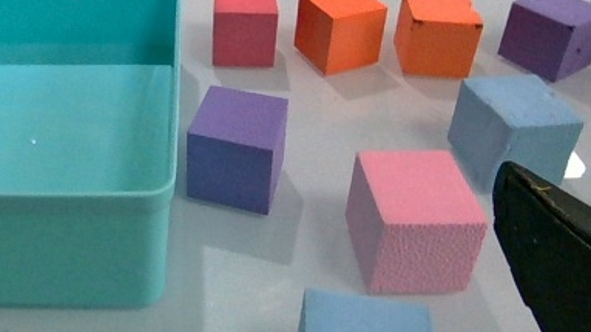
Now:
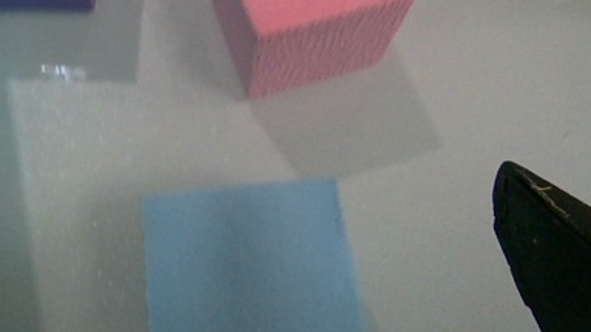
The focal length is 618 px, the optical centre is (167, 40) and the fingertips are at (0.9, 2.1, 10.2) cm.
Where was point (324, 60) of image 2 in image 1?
[426, 268]
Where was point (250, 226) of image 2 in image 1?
[373, 321]
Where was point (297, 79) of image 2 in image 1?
[406, 280]
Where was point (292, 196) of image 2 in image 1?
[401, 313]
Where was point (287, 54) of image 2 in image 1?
[401, 250]
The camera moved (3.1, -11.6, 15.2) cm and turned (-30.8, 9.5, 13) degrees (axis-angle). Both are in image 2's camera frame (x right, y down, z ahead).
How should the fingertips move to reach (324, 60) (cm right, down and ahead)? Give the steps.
In image 1: (426, 268)
Lens distortion: small
Corrected for the turn = (426, 268) rotated by (30.8, -9.5, -13) degrees = (310, -124)
Disparity in y = -124 - 60 = -184 px
Pixels from centre = -124 - 40 = -164 px
Depth = (focal length × move down - pixels from centre × move ahead) / disparity = (618 × (-11.6) - (-164) × 15.2) / (-184) = (-7168.8 - (-2492.8)) / (-184) = -4676 / (-184) = 25.4 cm
Right of the camera = (x - centre x) × depth / focal length = (324 - 167) × 25.4 / 618 = 6.5 cm
Down from the camera = (y - centre y) × depth / focal length = (60 - 40) × 25.4 / 618 = 0.8 cm
From the fingertips = (right, down, depth) - fingertips = (6.5, 0.8, 25.4) - (0.9, 2.1, 10.2) = (5.6, -1.3, 15.2) cm
Would closing now pinch that exact spot? no
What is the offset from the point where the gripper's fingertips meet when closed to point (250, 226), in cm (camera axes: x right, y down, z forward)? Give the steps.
In image 1: (373, 321)
Lens distortion: small
Corrected for the turn = (373, 321) rotated by (30.8, -9.5, -13) degrees = (268, -67)
Disparity in y = -67 - 226 = -293 px
Pixels from centre = -67 - 40 = -107 px
Depth = (focal length × move down - pixels from centre × move ahead) / disparity = (618 × (-11.6) - (-107) × 15.2) / (-293) = (-7168.8 - (-1626.4)) / (-293) = -5542.4 / (-293) = 18.9 cm
Right of the camera = (x - centre x) × depth / focal length = (250 - 167) × 18.9 / 618 = 2.5 cm
Down from the camera = (y - centre y) × depth / focal length = (226 - 40) × 18.9 / 618 = 5.7 cm
From the fingertips = (right, down, depth) - fingertips = (2.5, 5.7, 18.9) - (0.9, 2.1, 10.2) = (1.6, 3.6, 8.7) cm
Would closing now pinch that exact spot? no
